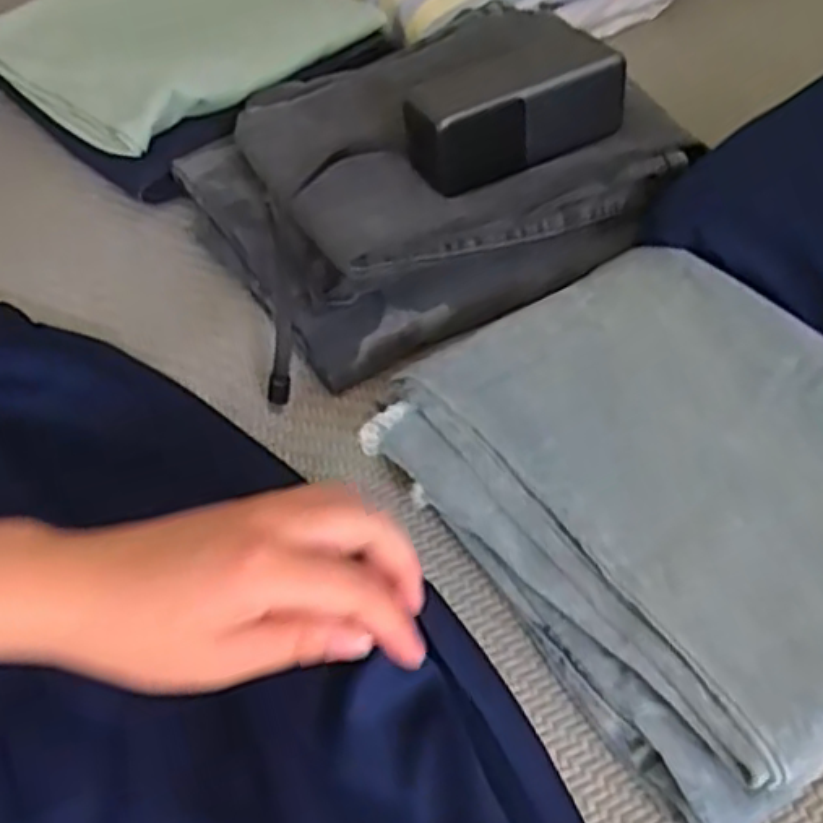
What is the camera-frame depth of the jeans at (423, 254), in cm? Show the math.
Edges: (243, 278), (642, 89)
Real span across the line of sight ~ 29.1 cm
Span in the image = sqrt((642 - 243)**2 + (278 - 89)**2) = 441 px
Focal length ~ 920 px
Distance = focal length * real span / span in the image = 920 * 29.1 / 441 = 60.7 cm
